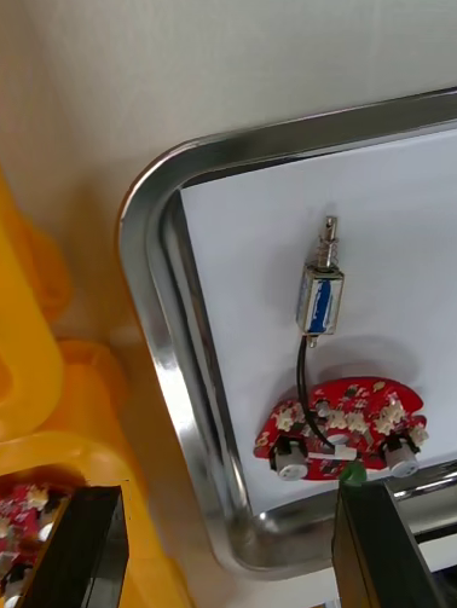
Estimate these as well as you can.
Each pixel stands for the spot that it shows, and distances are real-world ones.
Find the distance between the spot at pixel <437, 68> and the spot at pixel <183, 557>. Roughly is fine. I get 0.30 m.
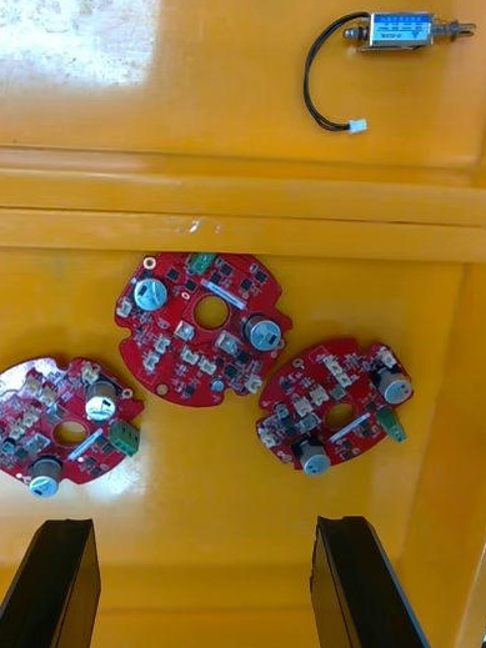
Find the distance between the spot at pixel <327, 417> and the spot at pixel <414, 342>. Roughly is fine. I get 0.07 m.
